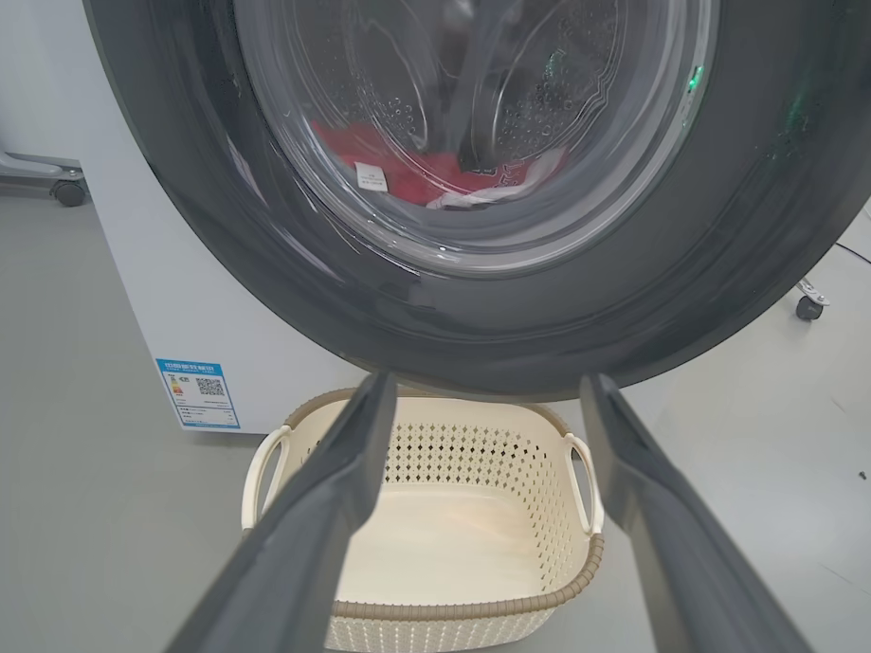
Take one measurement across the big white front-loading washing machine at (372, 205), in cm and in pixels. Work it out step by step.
Physical size ≈ 49.4 cm
Edge pixels: (96, 205), (861, 205)
Size in the image = 861 - 96 = 765 px
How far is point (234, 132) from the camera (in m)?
0.296
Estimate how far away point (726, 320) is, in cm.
29.8
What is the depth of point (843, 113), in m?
0.238
